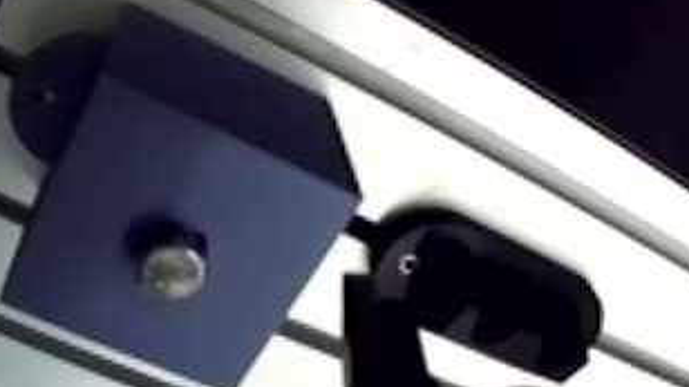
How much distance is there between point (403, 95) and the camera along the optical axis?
11.62 inches

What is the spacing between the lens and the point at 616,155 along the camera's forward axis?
12.21 inches

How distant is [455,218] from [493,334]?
0.04 m

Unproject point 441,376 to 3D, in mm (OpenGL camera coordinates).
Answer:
(41, -76, -349)

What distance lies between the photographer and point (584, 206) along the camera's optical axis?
325 mm

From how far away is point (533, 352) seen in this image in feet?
0.99

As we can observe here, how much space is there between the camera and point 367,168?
0.30 m

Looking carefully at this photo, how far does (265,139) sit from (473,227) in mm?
116

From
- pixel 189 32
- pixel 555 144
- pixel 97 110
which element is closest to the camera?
pixel 97 110

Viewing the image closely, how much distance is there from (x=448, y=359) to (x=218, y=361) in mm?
131

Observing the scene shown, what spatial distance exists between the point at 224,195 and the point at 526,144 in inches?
5.09

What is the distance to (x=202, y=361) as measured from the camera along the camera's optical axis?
9.53 inches

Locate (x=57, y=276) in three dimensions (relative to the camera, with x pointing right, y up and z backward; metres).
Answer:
(-0.078, -0.022, -0.223)

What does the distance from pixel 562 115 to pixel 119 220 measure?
0.16 m

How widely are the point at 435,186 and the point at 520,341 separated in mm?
63

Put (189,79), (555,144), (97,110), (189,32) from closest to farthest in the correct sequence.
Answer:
1. (97,110)
2. (189,79)
3. (189,32)
4. (555,144)

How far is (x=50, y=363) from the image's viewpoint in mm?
321

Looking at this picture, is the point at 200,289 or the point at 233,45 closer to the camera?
the point at 200,289

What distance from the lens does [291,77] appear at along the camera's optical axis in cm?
28.0

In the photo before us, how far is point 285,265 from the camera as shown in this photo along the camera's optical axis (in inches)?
9.10

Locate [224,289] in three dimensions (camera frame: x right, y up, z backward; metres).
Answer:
(-0.033, -0.026, -0.232)

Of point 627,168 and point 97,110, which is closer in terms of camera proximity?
point 97,110
